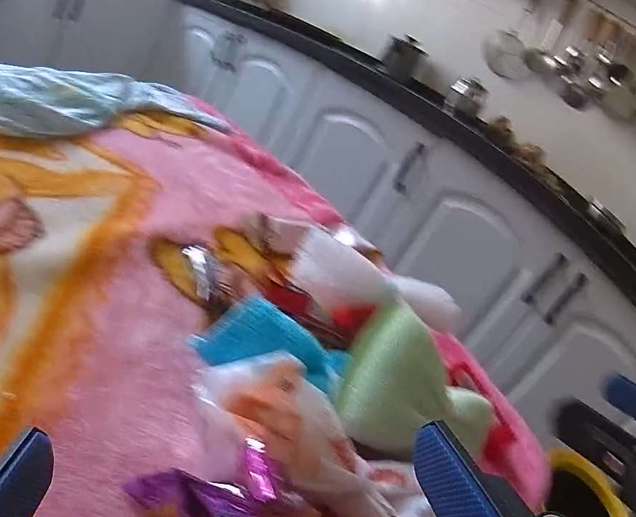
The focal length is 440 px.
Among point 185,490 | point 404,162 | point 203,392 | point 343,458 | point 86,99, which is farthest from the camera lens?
point 404,162

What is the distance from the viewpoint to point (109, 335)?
0.782 feet

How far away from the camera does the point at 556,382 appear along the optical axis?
32.52 inches

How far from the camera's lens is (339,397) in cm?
23.3

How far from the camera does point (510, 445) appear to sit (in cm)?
36.3

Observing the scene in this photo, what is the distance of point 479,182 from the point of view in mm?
919

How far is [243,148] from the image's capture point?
23.61 inches

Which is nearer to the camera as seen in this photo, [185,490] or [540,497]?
[185,490]

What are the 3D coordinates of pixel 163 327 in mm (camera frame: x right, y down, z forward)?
(-98, 43, 268)

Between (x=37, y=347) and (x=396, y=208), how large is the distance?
3.062 ft

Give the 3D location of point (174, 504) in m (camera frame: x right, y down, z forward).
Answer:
(-0.058, 0.104, 0.160)

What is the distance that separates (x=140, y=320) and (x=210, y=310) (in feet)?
0.185

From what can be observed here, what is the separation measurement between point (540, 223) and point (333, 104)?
604 mm

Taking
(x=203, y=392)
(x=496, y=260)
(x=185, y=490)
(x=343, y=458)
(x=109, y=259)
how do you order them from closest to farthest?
(x=185, y=490) → (x=203, y=392) → (x=343, y=458) → (x=109, y=259) → (x=496, y=260)

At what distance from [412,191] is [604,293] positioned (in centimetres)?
49.3

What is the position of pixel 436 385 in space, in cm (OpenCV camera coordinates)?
(7.4, 7.4, 25.6)

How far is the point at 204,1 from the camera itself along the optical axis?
4.585ft

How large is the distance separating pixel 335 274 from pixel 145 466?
18.8 cm

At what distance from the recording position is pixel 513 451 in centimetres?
36.0

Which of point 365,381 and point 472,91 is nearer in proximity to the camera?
point 365,381

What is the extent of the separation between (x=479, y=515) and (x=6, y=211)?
34.4 cm

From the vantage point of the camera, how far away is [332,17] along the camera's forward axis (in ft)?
5.719

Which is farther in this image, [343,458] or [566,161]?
[566,161]
